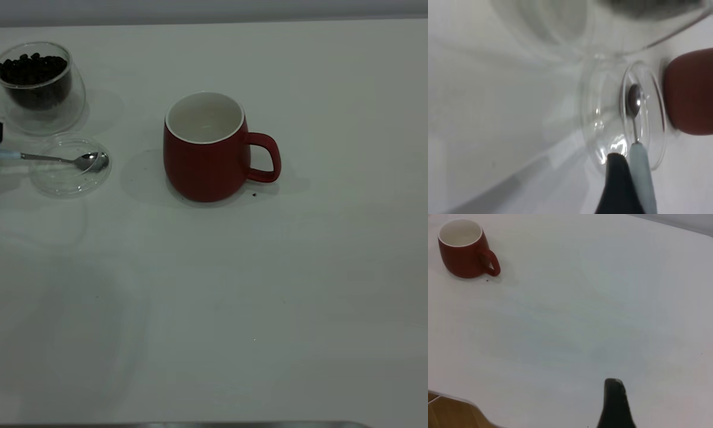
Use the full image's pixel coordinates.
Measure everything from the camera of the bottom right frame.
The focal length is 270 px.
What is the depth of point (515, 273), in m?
0.588
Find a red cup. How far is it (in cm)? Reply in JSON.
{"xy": [464, 256], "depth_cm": 51.2}
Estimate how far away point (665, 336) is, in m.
0.540
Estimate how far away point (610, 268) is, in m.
0.619
